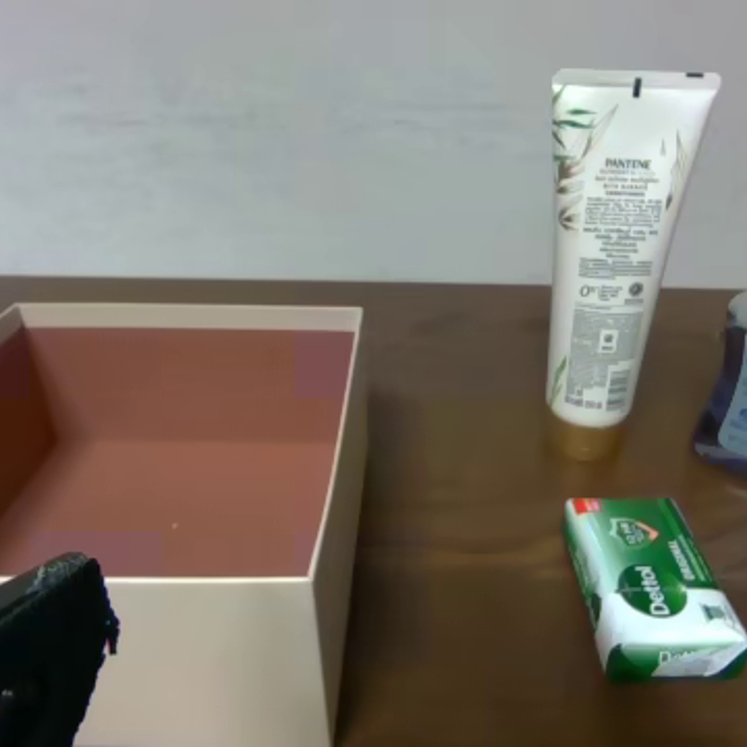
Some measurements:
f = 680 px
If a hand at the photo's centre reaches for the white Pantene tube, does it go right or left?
right
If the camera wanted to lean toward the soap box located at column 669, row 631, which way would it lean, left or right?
right
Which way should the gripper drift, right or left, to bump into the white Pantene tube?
right
